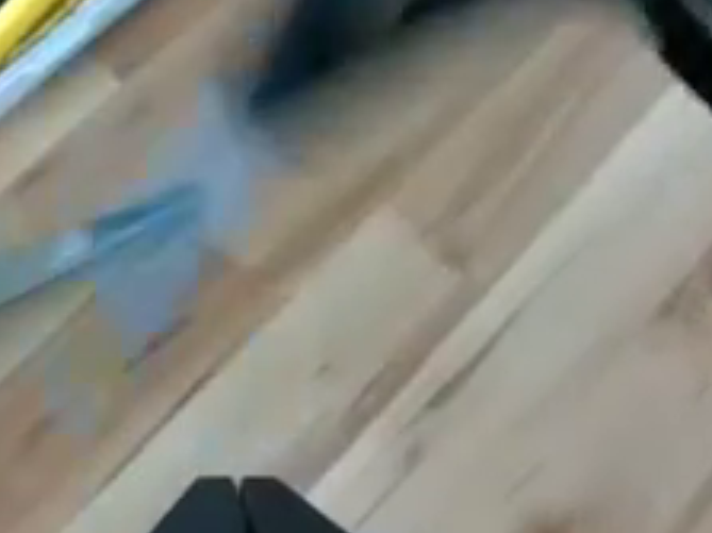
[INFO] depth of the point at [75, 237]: 31.1 centimeters
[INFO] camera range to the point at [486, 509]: 31.9 centimeters
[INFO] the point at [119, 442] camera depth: 29.2 centimeters
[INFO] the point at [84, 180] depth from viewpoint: 31.9 centimeters
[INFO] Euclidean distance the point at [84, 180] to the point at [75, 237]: 2.0 centimeters
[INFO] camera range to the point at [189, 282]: 31.7 centimeters
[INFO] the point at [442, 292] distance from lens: 34.2 centimeters
